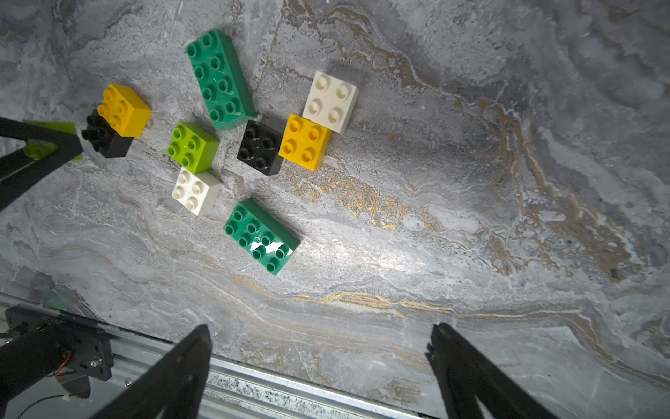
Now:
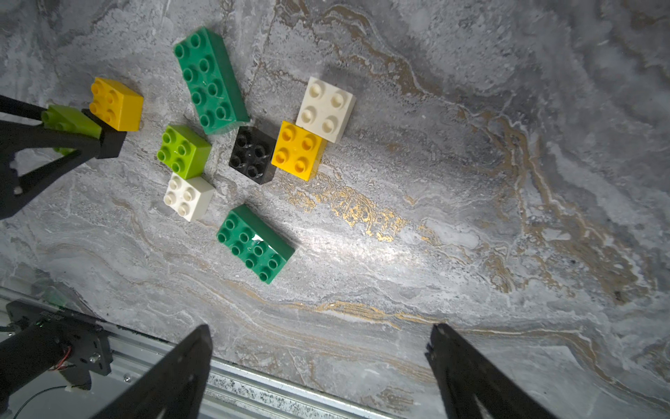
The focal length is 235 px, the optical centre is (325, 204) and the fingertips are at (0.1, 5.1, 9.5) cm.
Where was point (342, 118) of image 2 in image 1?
[346, 109]
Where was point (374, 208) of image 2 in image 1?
[377, 197]
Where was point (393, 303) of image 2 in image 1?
[398, 291]
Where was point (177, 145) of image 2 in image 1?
[187, 140]
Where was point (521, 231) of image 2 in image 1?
[519, 213]
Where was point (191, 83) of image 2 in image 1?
[202, 80]
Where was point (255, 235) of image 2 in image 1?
[262, 226]
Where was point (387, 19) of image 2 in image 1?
[386, 18]
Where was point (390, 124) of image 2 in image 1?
[391, 116]
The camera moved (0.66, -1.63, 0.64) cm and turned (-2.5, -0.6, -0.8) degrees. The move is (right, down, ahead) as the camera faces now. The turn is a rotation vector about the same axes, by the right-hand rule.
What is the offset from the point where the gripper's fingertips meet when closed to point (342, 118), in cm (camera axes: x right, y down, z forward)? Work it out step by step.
Match in image 1: (346, 109)
Lens distortion: small
With the camera's turn undone = (346, 109) rotated by (2.5, 0.6, 0.8) degrees = (350, 97)
Disparity in y = 97 − 118 = -21 px
Pixels from centre = 97 − 204 = -107 px
Depth = (focal length × move down − pixels from centre × move ahead) / disparity = (235 × (-1.63) − (-107) × 0.64) / (-21) = (-383.05 − (-68.48)) / (-21) = -314.57 / (-21) = 15.0 cm
Right of the camera ≈ 1.1 cm
Down from the camera ≈ -5.2 cm
Offset = (right, down, depth) − fingertips = (1.1, -5.2, 15.0) − (0.1, 5.1, 9.5) = (1.0, -10.3, 5.5) cm
Between the fingers? no
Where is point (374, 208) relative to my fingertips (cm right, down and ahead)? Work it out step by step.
Match in image 1: (377, 197)
Lens distortion: small
With the camera's turn undone = (377, 197) rotated by (2.5, 0.6, 0.8) degrees = (380, 187)
Disparity in y = 187 − 208 = -21 px
Pixels from centre = 187 − 204 = -17 px
Depth = (focal length × move down − pixels from centre × move ahead) / disparity = (235 × (-1.63) − (-17) × 0.64) / (-21) = (-383.05 − (-10.88)) / (-21) = -372.17 / (-21) = 17.7 cm
Right of the camera = (x − centre x) × depth / focal length = (374 − 325) × 17.7 / 235 = 3.7 cm
Down from the camera = (y − centre y) × depth / focal length = (208 − 204) × 17.7 / 235 = 0.3 cm
Offset = (right, down, depth) − fingertips = (3.7, 0.3, 17.7) − (0.1, 5.1, 9.5) = (3.6, -4.8, 8.2) cm
Between the fingers? no
